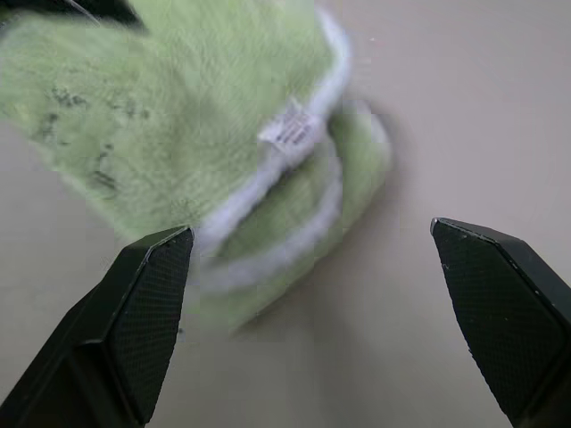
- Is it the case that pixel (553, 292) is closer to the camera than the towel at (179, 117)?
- yes
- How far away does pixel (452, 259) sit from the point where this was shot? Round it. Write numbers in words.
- nine centimetres
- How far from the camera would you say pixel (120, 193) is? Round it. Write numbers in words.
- ten centimetres
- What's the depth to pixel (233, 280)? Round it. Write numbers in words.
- thirteen centimetres
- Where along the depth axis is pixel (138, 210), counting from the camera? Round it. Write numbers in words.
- ten centimetres
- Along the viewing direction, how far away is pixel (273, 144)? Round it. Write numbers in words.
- eleven centimetres
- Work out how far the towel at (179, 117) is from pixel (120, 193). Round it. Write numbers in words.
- three centimetres
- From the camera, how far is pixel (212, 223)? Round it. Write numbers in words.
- ten centimetres
